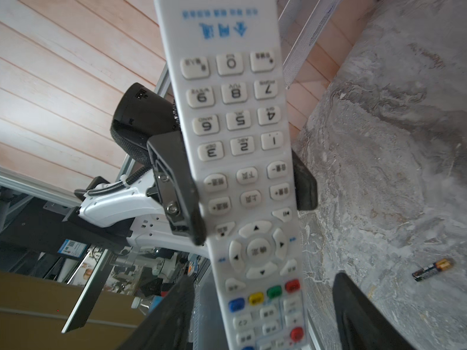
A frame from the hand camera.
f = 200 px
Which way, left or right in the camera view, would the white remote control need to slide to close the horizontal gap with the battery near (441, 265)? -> Right
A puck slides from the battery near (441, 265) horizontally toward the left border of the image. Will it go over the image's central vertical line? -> Yes
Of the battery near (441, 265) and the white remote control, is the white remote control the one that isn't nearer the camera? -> No
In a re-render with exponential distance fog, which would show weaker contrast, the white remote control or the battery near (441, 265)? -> The battery
